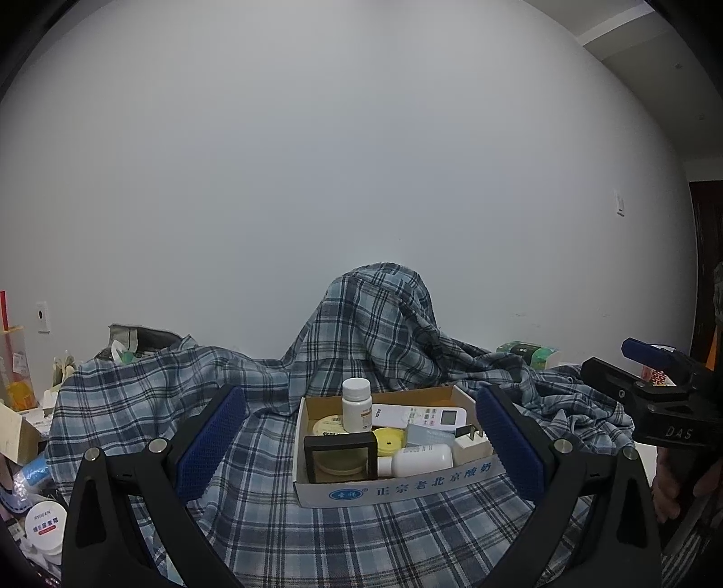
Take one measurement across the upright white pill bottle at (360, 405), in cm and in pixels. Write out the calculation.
Actual size ≈ 3.2 cm
Opposite edges: (342, 405), (372, 405)
Apparent size = 372 - 342 = 30 px
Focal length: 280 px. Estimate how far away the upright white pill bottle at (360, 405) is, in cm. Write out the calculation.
Depth = focal length × actual size / apparent size = 280 × 3.2 / 30 = 29.9 cm
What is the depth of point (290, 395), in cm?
38.2
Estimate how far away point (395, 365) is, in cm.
43.7
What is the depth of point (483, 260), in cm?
62.6
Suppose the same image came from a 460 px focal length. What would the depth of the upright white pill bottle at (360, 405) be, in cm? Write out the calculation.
Depth = focal length × actual size / apparent size = 460 × 3.2 / 30 = 49.1 cm
